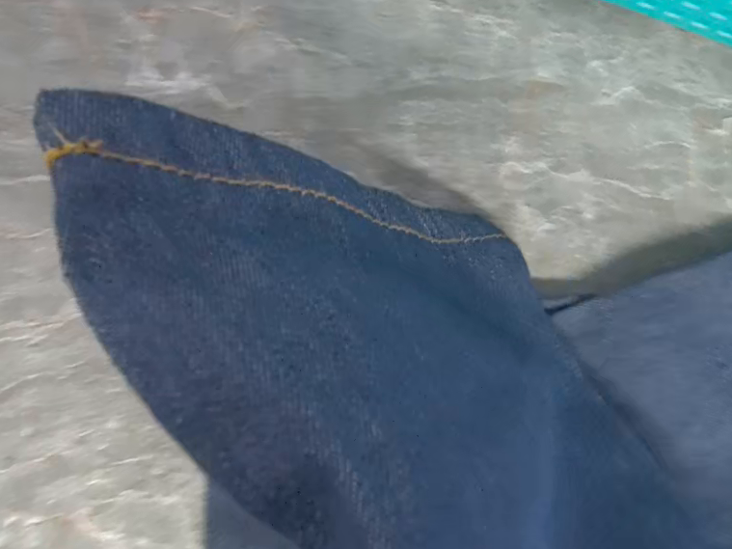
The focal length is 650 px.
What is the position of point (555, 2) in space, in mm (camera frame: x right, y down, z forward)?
(74, -98, 251)

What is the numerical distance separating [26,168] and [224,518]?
0.133 meters

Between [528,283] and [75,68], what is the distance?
175mm

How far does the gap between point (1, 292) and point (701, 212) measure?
0.847ft

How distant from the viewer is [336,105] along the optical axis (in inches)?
9.59

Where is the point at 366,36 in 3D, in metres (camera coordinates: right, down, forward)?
(0.001, -0.083, 0.246)

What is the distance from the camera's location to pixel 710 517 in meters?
0.217

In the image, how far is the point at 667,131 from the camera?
249 millimetres

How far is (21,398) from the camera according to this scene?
23.0 cm

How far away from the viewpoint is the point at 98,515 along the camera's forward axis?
22.8 cm

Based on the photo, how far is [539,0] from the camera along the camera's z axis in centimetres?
25.1

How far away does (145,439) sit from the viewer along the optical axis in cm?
23.1

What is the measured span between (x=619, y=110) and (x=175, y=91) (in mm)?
167

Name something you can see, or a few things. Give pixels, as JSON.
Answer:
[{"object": "stitched hem", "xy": [273, 188]}]

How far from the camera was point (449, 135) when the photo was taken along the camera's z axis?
0.245 m
